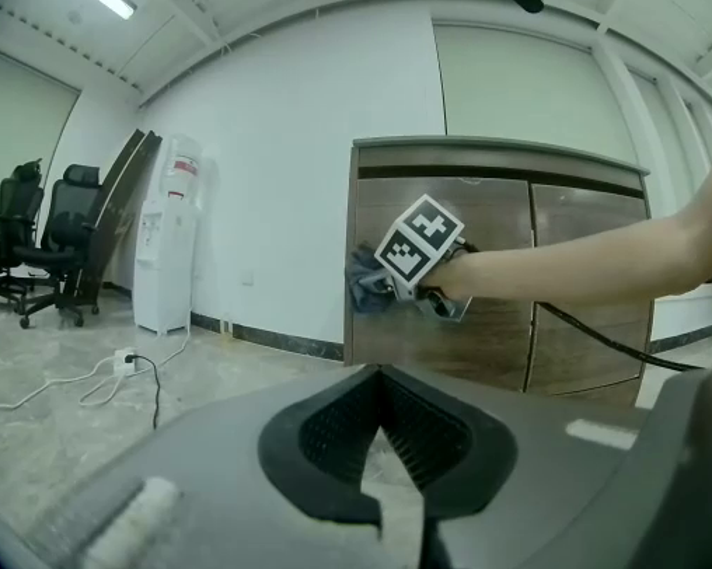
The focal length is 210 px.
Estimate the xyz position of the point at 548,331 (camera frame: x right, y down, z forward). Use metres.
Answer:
(0.375, 0.102, 0.319)

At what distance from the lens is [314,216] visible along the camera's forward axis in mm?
1001

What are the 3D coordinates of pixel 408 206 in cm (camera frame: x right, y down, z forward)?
(10.1, -15.0, 37.9)

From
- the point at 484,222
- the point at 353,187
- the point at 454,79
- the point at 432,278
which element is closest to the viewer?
the point at 432,278

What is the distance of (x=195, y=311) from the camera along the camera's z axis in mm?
1270

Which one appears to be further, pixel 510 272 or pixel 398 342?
pixel 398 342

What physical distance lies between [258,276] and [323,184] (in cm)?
60.2

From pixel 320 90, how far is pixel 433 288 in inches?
55.32

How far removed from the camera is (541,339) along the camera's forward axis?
32.4 centimetres

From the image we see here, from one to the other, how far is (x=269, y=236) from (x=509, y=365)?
3.724 ft

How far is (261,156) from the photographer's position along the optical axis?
1078 millimetres

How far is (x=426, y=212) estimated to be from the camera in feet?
0.733

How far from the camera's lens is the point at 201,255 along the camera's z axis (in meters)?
1.229

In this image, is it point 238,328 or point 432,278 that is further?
point 238,328

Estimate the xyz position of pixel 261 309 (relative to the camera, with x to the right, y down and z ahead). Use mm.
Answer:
(-516, 139, 1111)

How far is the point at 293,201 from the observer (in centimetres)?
102.8

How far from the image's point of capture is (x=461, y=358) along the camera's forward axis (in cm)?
37.0

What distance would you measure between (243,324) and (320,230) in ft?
2.326

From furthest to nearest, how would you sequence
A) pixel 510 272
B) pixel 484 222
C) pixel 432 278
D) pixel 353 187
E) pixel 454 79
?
pixel 454 79, pixel 353 187, pixel 484 222, pixel 432 278, pixel 510 272

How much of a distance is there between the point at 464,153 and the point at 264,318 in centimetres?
114.4

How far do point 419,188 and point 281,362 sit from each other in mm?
932

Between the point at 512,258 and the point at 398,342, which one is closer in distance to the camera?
the point at 512,258

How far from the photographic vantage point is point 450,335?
37.3 centimetres
